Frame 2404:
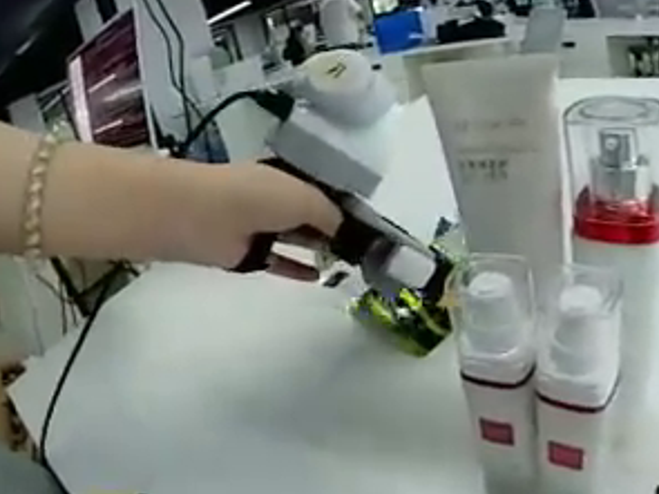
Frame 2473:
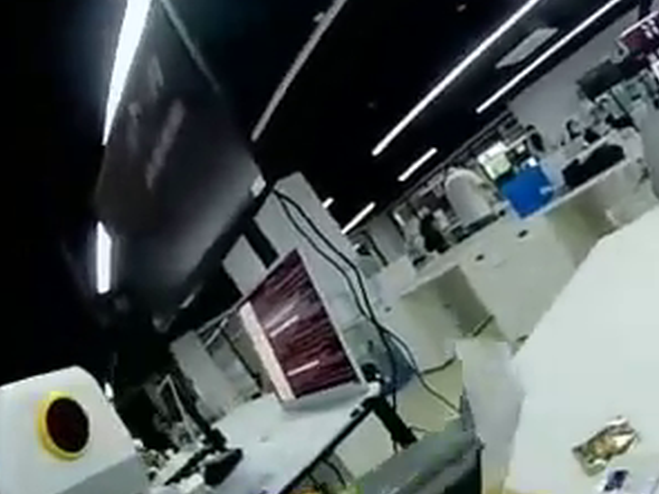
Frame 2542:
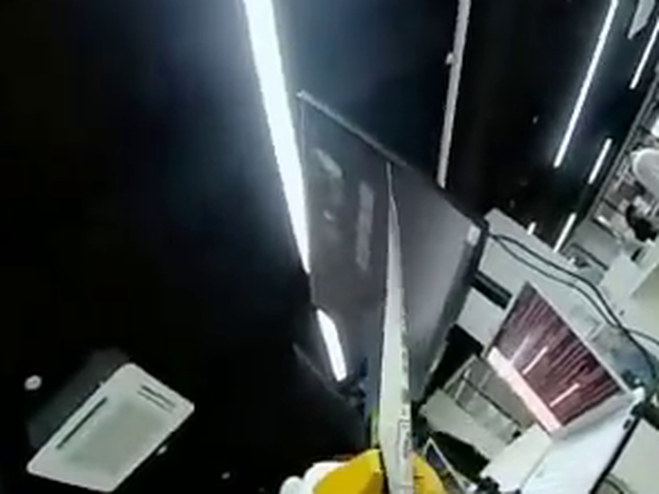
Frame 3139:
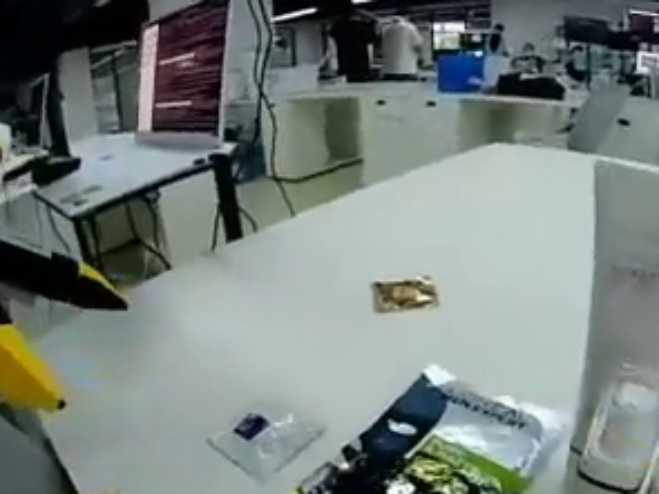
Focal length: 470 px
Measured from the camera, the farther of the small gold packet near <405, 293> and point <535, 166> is point <535, 166>.
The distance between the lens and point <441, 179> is 887 millimetres.
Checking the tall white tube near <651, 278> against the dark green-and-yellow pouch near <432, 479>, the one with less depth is the tall white tube.
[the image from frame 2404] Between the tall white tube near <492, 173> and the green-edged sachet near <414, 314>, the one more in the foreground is the tall white tube.
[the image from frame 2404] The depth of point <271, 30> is 5381 millimetres.
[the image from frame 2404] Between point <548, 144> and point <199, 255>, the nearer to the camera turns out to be point <548, 144>.
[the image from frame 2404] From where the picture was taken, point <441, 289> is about 297 millimetres away.
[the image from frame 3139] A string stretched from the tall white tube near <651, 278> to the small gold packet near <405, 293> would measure 325 millimetres.
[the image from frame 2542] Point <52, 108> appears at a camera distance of 1703 millimetres.
